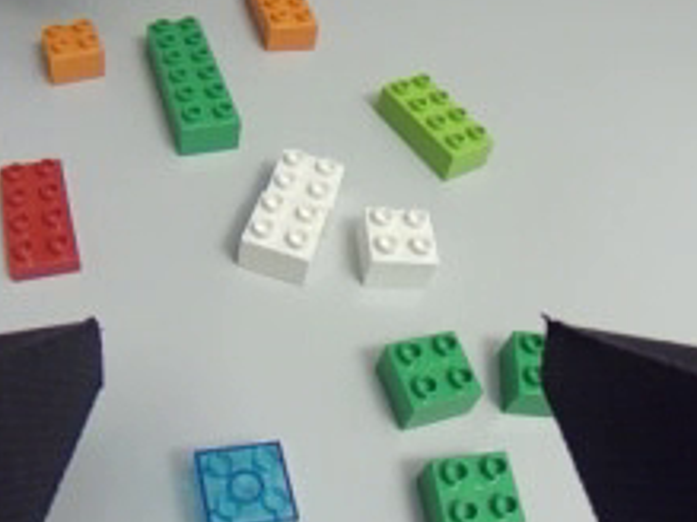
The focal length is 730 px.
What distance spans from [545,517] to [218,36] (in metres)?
0.33

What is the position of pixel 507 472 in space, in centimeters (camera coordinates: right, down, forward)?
(5.9, 8.1, 26.2)

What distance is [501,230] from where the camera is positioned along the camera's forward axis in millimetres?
368

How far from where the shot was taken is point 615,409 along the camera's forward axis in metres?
0.10

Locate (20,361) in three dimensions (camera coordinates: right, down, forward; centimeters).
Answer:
(-4.4, 1.5, 9.0)

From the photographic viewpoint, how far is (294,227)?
318 mm

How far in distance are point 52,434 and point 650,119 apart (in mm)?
458

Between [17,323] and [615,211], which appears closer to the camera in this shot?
[17,323]

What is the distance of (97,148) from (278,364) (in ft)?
0.49

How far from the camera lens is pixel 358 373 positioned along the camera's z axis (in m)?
0.30

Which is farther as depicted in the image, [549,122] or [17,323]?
[549,122]

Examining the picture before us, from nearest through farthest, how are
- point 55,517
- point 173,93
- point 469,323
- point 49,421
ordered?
1. point 49,421
2. point 55,517
3. point 469,323
4. point 173,93

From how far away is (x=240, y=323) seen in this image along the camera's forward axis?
11.98 inches

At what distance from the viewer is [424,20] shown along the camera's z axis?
1.586ft

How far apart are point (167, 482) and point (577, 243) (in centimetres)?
23.9

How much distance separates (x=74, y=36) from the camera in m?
0.37

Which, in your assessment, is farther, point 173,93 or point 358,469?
point 173,93

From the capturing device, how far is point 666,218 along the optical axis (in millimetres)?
400

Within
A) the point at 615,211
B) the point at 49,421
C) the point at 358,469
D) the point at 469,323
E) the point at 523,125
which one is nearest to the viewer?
the point at 49,421

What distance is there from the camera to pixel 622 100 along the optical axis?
1.541ft

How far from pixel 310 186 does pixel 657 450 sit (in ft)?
0.85

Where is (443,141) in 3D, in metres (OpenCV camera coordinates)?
(0.050, -0.062, 0.376)

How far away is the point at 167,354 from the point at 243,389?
3.4cm
